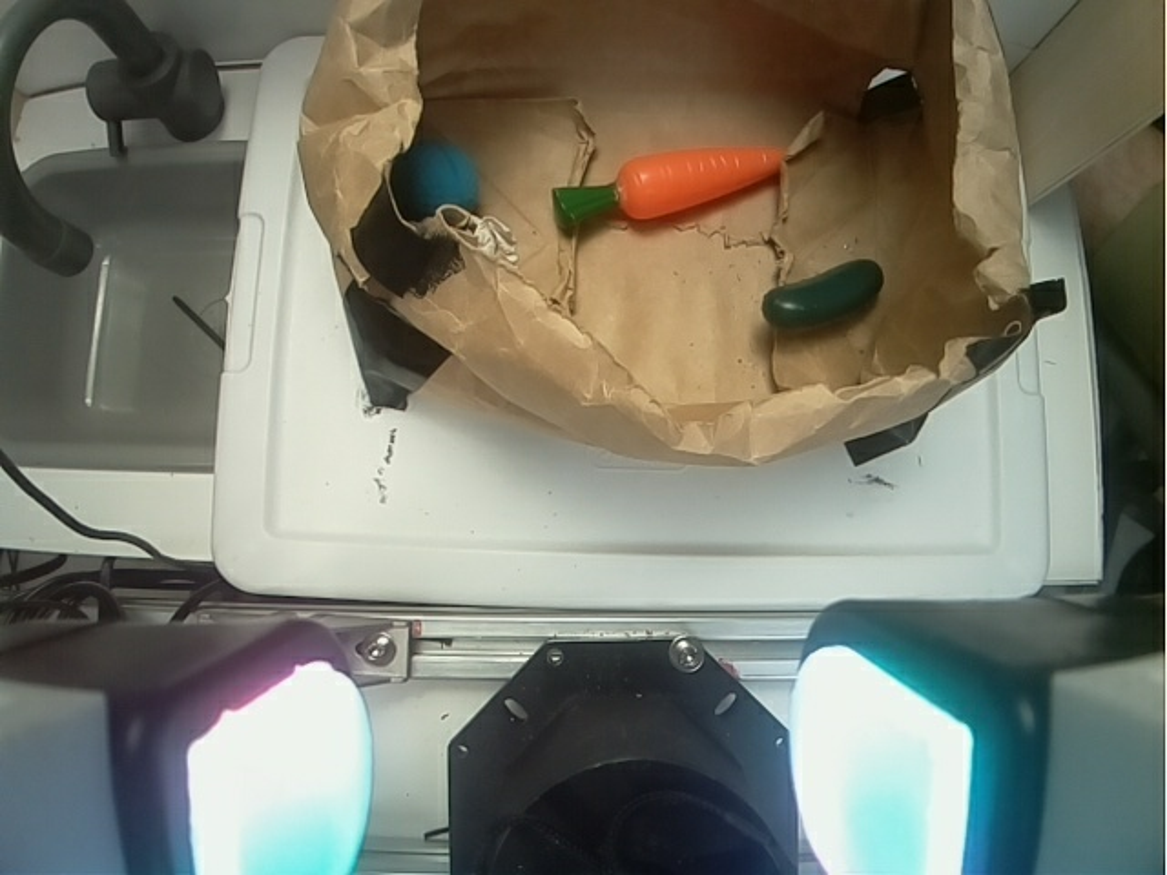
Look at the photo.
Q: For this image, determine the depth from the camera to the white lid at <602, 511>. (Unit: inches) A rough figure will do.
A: 11 inches or so.
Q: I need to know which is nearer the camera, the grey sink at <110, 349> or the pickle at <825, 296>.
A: The pickle is closest.
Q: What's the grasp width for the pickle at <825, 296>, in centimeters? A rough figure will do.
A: About 2 centimeters across.
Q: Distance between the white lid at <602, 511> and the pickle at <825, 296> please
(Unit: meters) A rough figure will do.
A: roughly 0.14 meters
